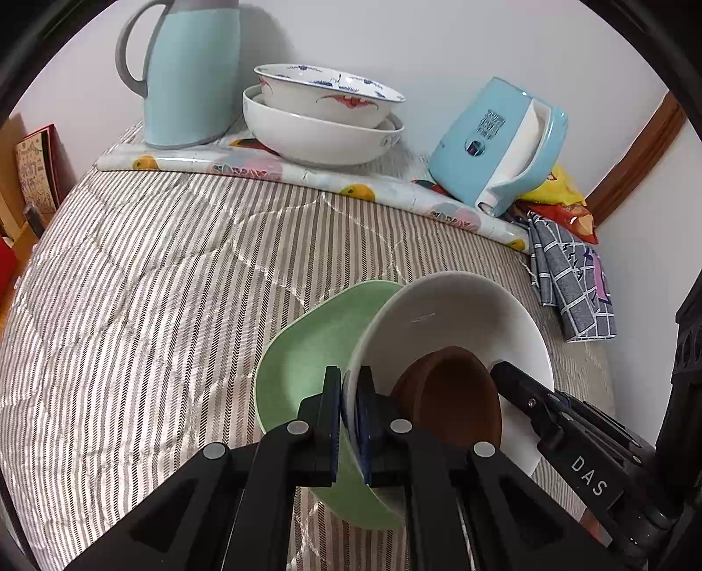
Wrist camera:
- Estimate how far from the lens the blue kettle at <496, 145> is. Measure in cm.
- 26.0 cm.
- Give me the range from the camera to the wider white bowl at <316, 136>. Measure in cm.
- Maybe 21.3 cm.
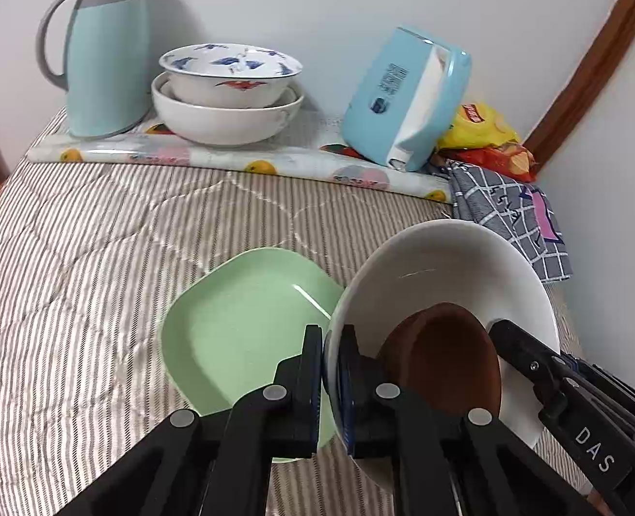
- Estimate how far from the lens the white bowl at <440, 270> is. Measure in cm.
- 14.2 cm.
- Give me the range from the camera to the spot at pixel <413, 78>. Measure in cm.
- Maybe 30.9 cm.
